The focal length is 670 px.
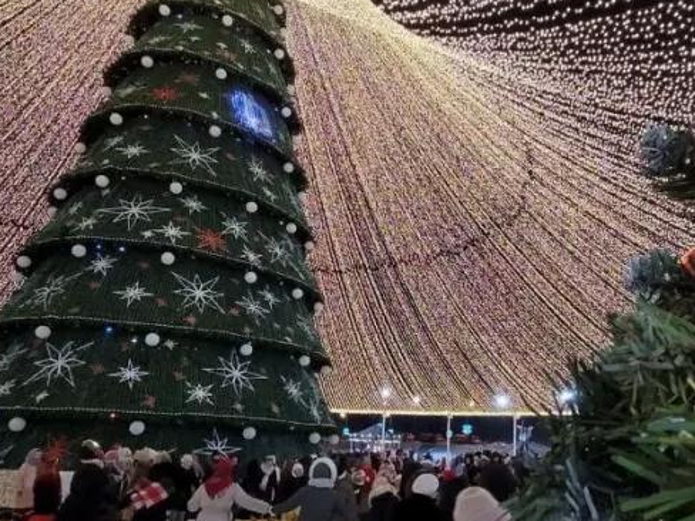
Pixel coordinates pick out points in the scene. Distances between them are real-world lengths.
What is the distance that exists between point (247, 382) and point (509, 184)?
16.9 ft

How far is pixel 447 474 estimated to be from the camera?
6.95 metres

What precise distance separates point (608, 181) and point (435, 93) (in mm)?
2783

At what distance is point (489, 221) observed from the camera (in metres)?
12.4

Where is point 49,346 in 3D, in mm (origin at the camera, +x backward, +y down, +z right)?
(-9105, 1111, -3710)

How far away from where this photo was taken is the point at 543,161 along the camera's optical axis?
9.11 m

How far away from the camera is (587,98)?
6854mm

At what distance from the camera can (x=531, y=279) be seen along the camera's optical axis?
13223mm

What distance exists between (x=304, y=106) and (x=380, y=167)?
7.49 ft

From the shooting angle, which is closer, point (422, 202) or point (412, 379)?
point (422, 202)

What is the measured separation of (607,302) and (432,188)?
3985mm

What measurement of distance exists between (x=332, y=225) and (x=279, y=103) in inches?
192

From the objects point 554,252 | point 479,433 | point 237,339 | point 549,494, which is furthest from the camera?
point 479,433

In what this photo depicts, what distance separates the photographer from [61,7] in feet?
35.3

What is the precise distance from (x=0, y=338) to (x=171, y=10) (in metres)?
5.68

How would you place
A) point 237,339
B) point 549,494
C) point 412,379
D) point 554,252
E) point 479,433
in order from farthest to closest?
point 479,433, point 412,379, point 554,252, point 237,339, point 549,494

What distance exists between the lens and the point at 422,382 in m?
18.3

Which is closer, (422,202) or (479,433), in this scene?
(422,202)

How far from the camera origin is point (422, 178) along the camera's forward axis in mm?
12718

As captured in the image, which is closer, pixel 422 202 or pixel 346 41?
pixel 346 41

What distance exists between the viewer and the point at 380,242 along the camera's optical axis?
15.4 meters

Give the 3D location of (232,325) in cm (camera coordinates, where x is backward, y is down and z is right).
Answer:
(-930, 88, -149)

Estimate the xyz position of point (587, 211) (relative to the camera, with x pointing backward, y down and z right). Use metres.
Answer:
(-9.73, -0.75, 3.65)
